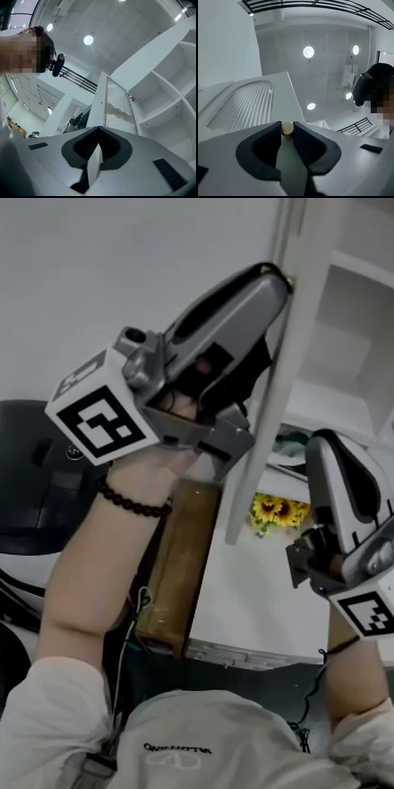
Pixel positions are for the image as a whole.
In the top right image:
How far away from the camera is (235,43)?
649 mm

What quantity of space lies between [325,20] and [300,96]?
15.252 ft

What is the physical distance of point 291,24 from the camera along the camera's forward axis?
225.2 cm

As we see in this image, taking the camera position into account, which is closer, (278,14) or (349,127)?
(278,14)

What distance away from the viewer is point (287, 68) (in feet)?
14.631

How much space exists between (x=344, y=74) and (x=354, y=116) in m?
3.604

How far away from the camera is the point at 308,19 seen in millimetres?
2222

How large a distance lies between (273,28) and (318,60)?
10.223ft

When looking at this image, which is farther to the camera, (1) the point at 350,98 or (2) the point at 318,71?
(1) the point at 350,98

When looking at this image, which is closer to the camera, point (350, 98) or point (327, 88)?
point (327, 88)

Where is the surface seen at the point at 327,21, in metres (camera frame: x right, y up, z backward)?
(1.470, 3.180, -2.328)

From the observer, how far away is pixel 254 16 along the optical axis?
2210 mm

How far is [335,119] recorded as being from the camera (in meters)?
6.048

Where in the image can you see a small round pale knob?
[288,128]

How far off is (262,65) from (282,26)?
2467mm

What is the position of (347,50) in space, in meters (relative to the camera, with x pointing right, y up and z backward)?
(3.548, 2.950, -4.204)

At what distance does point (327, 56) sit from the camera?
4306mm

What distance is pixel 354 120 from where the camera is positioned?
557.5cm
